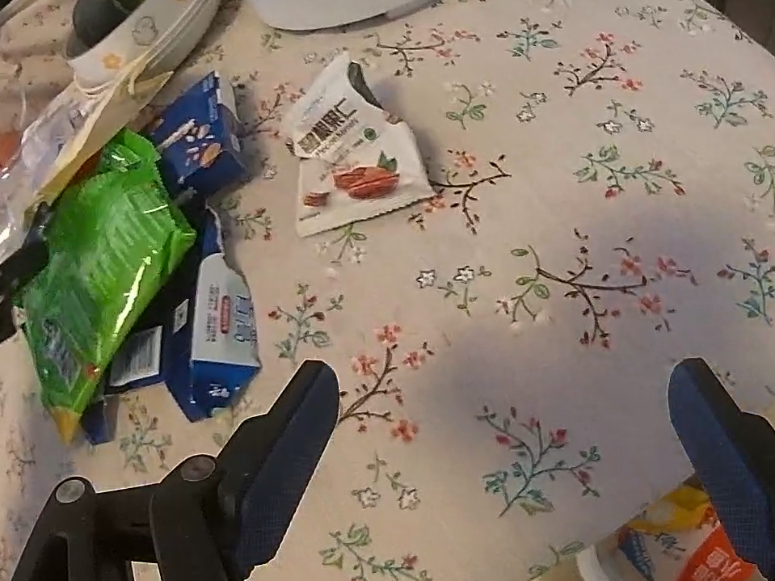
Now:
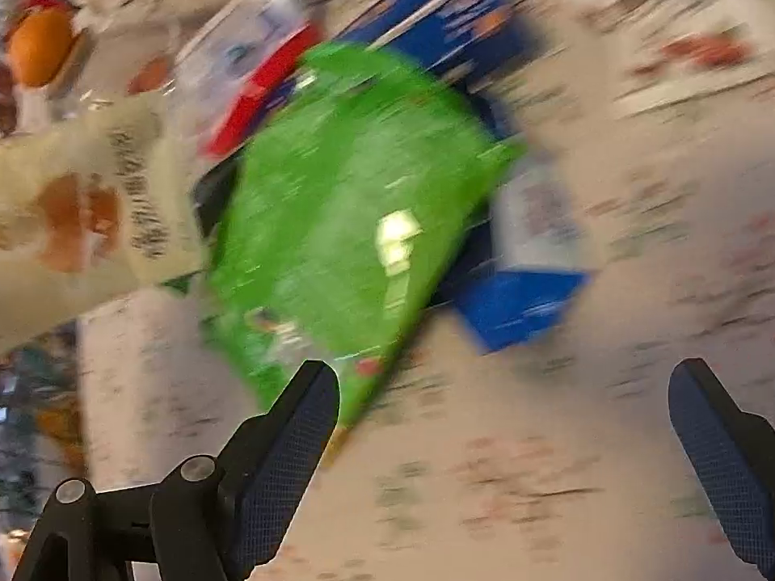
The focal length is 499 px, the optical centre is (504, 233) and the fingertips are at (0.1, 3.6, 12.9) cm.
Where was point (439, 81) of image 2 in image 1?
[175, 193]
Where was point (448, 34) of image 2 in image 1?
[187, 158]
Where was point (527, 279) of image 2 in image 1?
[209, 369]
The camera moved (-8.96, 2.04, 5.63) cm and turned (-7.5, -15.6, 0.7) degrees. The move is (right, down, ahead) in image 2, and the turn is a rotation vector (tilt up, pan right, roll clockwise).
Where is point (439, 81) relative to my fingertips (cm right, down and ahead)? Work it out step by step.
In image 1: (175, 193)
Lens distortion: too large to triangulate
Depth ~ 22.6 cm
Right of the camera ~ -3.1 cm
Down from the camera ~ -7.2 cm
From the fingertips = (right, down, depth) - fingertips = (-3.1, -7.2, 22.6) - (0.1, 3.6, 12.9) = (-3.2, -10.8, 9.7) cm
Between the fingers? no
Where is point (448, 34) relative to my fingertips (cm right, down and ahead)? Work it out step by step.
In image 1: (187, 158)
Lens distortion: too large to triangulate
Depth ~ 22.4 cm
Right of the camera ~ -2.7 cm
Down from the camera ~ -9.5 cm
From the fingertips = (right, down, depth) - fingertips = (-2.7, -9.5, 22.4) - (0.1, 3.6, 12.9) = (-2.8, -13.1, 9.5) cm
Between the fingers? no
